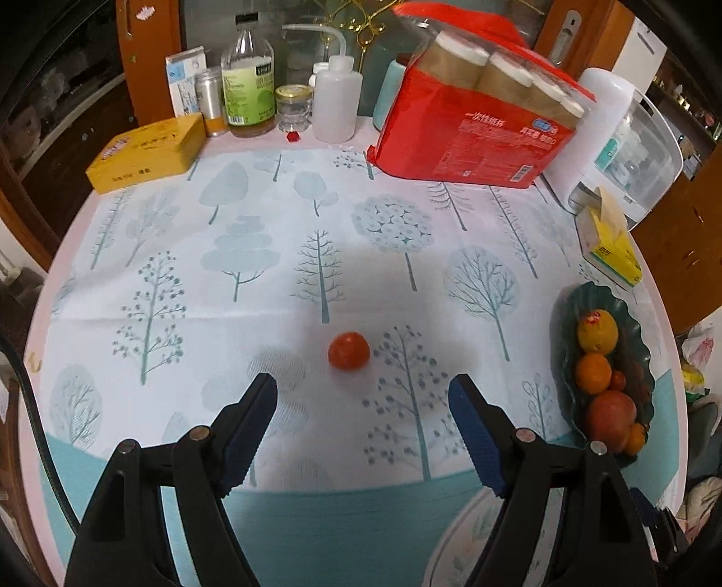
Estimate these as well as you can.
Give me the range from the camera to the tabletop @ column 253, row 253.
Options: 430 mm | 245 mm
245 mm

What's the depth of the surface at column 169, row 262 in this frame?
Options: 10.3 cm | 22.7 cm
22.7 cm

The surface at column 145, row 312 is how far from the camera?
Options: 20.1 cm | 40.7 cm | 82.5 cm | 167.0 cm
20.1 cm

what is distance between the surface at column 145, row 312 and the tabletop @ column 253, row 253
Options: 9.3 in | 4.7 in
4.7 in

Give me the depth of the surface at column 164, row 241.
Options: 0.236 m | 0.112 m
0.236 m

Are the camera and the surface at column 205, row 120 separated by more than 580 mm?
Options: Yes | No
No

